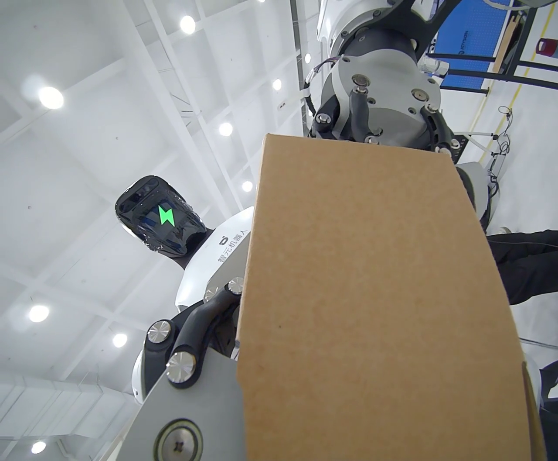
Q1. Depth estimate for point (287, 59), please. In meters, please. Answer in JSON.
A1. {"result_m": 4.35}

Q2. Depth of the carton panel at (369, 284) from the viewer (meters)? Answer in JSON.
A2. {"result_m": 0.06}

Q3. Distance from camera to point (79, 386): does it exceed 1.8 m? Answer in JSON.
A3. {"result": true}

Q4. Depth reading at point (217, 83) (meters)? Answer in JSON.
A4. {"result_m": 3.73}

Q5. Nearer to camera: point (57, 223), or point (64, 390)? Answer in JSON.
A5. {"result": "point (57, 223)"}

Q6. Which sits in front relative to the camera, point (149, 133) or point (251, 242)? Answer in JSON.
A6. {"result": "point (251, 242)"}

